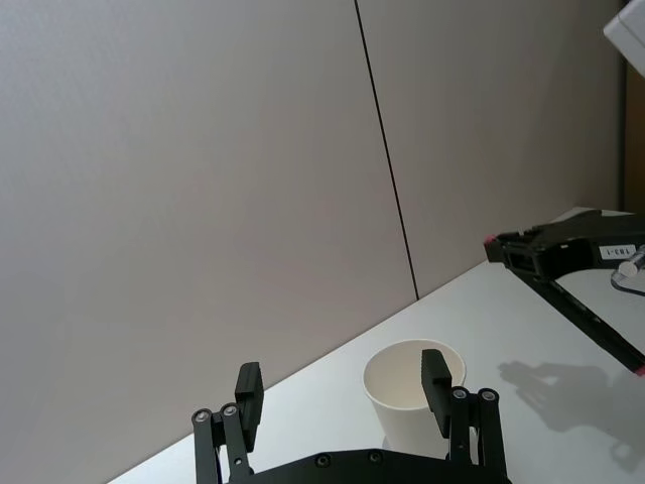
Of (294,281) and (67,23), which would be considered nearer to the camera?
(67,23)

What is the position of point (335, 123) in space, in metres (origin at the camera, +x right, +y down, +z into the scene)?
(0.014, -0.140, 0.494)

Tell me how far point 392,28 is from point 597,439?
49.4 centimetres

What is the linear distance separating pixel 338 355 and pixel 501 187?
383 millimetres

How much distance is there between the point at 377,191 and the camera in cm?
54.4

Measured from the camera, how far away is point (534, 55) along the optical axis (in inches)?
24.45

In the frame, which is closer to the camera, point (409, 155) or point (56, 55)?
point (56, 55)

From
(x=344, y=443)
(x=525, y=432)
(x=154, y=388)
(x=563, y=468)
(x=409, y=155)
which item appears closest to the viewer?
(x=563, y=468)

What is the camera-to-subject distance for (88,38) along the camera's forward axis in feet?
1.181

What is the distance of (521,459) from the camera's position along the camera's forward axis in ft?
1.142

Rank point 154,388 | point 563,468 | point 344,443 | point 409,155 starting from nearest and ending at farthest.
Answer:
point 563,468 < point 344,443 < point 154,388 < point 409,155

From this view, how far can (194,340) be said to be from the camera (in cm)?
46.6

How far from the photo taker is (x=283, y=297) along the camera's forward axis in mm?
511

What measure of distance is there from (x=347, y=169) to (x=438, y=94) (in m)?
0.178

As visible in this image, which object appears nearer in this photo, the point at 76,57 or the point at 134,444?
the point at 76,57

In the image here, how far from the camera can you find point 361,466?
120 mm

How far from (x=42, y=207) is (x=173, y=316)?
170 mm

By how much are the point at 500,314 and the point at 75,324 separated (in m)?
0.509

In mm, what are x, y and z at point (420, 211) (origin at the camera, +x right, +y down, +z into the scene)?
(143, -37, 586)

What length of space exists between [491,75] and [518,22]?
9.0cm

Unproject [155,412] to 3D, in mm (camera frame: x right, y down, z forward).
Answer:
(-197, 206, 460)

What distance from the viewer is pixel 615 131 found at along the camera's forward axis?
2.494 ft

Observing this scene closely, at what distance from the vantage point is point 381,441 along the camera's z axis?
15.86 inches
